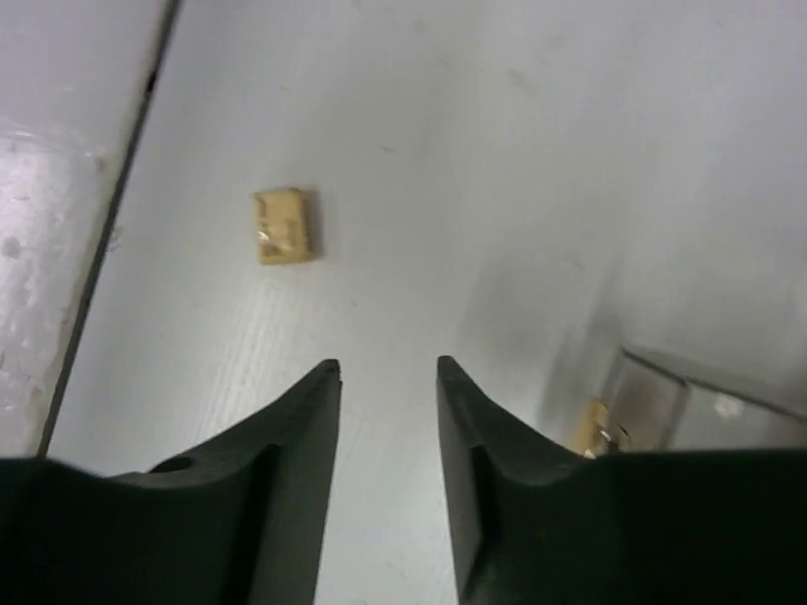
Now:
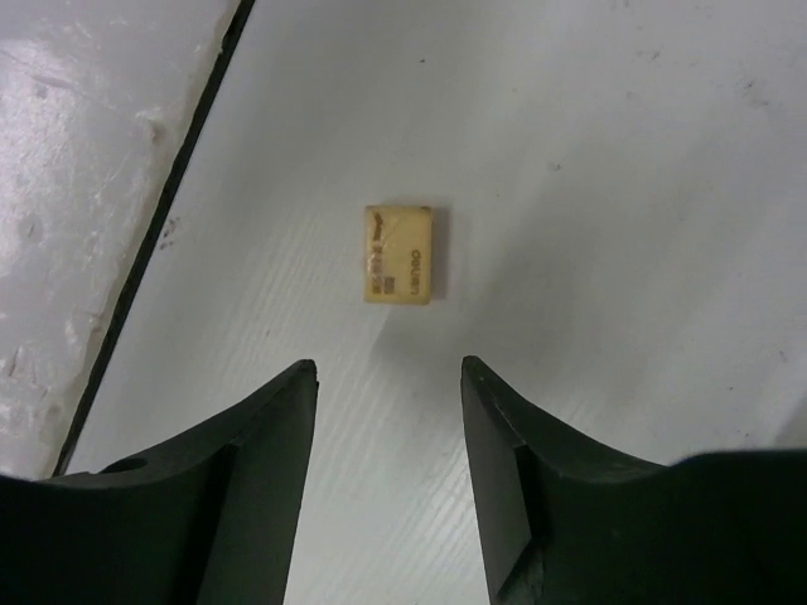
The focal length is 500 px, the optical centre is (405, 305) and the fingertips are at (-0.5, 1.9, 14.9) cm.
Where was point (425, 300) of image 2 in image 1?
[304, 258]
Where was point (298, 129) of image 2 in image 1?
[203, 147]
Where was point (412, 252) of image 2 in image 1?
[289, 222]
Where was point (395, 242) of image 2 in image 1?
[276, 216]
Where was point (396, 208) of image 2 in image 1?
[272, 191]
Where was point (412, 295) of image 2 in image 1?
[294, 255]
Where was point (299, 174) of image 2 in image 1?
[206, 179]
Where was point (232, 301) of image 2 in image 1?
[168, 284]
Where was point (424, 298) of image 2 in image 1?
[303, 256]
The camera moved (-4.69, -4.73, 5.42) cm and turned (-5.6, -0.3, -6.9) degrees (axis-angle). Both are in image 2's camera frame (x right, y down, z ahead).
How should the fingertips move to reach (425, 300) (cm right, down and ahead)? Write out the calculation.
In image 1: (304, 258)
Lens distortion: small
Corrected for the turn = (304, 258) rotated by (5.6, 0.3, 6.9) degrees = (315, 196)
Parallax in x = 315 - 425 = -110 px
Pixels from centre = 315 - 405 = -90 px
Depth = (focal length * move right - pixels from centre * move ahead) / parallax = (500 * (-4.69) - (-90) * 5.42) / (-110) = (-2345 - (-487.8)) / (-110) = -1857.2 / (-110) = 16.9 cm
Right of the camera = (x - centre x) * depth / focal length = (425 - 405) * 16.9 / 500 = 0.7 cm
Down from the camera = (y - centre y) * depth / focal length = (300 - 305) * 16.9 / 500 = -0.2 cm
From the fingertips = (right, down, depth) - fingertips = (0.7, -0.2, 16.9) - (-0.5, 1.9, 14.9) = (1.2, -2.1, 2.0) cm
Between the fingers? no
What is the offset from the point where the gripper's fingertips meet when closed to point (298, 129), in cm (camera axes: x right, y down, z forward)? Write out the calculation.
In image 1: (203, 147)
Lens distortion: small
Corrected for the turn = (203, 147) rotated by (5.6, 0.3, 6.9) degrees = (222, 68)
Parallax in x = 222 - 298 = -76 px
Pixels from centre = 222 - 405 = -183 px
Depth = (focal length * move right - pixels from centre * move ahead) / parallax = (500 * (-4.69) - (-183) * 5.42) / (-76) = (-2345 - (-991.86)) / (-76) = -1353.14 / (-76) = 17.8 cm
Right of the camera = (x - centre x) * depth / focal length = (298 - 405) * 17.8 / 500 = -3.8 cm
Down from the camera = (y - centre y) * depth / focal length = (129 - 305) * 17.8 / 500 = -6.3 cm
From the fingertips = (right, down, depth) - fingertips = (-3.8, -6.3, 17.8) - (-0.5, 1.9, 14.9) = (-3.3, -8.2, 2.9) cm
Between the fingers? no
